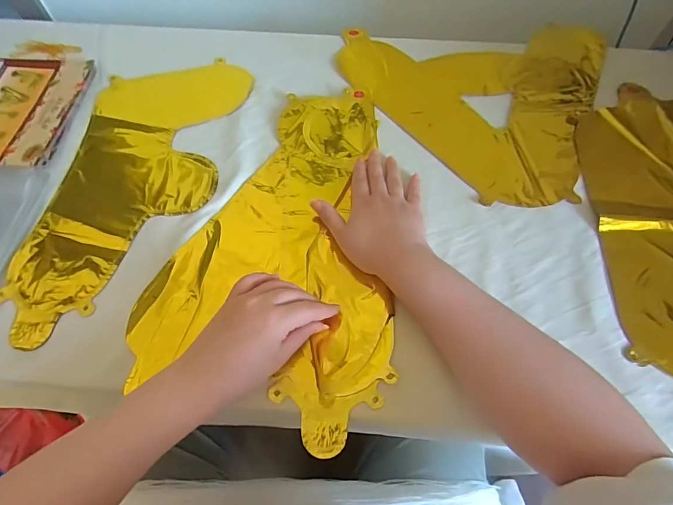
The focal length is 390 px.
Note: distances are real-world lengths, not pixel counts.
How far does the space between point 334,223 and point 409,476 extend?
0.344m

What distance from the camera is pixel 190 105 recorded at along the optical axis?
553mm

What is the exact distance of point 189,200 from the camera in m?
0.474

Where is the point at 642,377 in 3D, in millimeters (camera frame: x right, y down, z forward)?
(290, 119, 372)

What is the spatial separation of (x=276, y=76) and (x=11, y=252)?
40.3 centimetres

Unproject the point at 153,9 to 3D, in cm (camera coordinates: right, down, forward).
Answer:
(-55.5, -73.6, 117.7)

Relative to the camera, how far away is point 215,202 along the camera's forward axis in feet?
1.546

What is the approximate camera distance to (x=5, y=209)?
0.458m

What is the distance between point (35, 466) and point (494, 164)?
1.822 ft

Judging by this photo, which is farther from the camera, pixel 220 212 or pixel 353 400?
pixel 220 212

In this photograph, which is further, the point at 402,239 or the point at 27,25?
the point at 27,25

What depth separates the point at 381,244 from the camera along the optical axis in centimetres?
40.2

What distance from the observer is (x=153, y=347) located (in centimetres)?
38.6

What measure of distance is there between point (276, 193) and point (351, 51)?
0.940 feet

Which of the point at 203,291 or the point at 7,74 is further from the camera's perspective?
the point at 7,74

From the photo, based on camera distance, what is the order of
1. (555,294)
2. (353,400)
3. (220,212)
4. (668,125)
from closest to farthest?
(353,400) → (555,294) → (220,212) → (668,125)

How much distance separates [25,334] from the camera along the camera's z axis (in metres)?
0.392

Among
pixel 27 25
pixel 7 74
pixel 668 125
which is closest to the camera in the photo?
pixel 668 125

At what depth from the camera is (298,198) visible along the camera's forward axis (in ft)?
1.542

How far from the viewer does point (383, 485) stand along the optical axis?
19.38 inches

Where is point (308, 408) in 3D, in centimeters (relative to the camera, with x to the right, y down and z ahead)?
(-2.7, 14.5, 36.3)

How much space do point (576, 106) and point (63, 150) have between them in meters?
0.695

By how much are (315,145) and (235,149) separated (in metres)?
0.104
